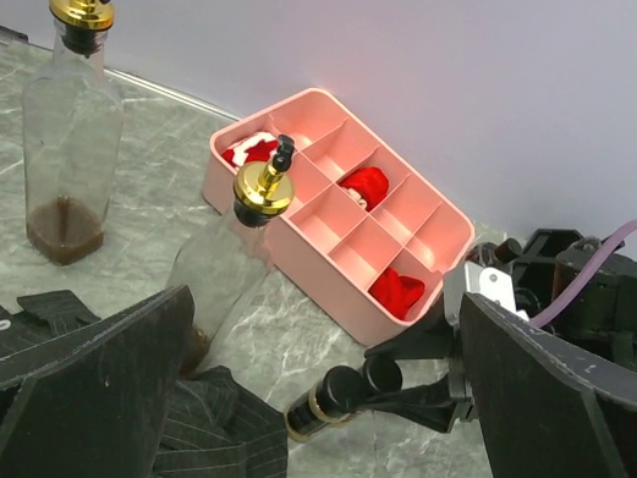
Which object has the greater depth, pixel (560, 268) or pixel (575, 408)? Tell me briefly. Checking pixel (560, 268) against pixel (575, 408), the farther from the camera turns out to be pixel (560, 268).
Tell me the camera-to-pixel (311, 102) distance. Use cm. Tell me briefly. The camera sees pixel (311, 102) at a depth of 66.9 centimeters.
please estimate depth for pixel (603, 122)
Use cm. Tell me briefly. The distance from the camera to pixel (603, 122) is 65.8 centimeters.
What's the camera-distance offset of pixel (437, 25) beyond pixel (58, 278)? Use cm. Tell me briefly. The extra depth of pixel (437, 25) over pixel (58, 278) is 12.1 centimeters.
